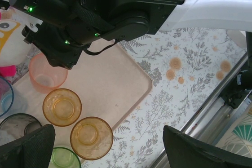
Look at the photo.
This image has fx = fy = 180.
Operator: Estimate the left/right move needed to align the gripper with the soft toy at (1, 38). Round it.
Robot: left by 24 cm
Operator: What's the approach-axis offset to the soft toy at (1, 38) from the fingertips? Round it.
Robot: 28 cm
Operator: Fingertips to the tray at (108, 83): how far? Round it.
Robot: 36 cm
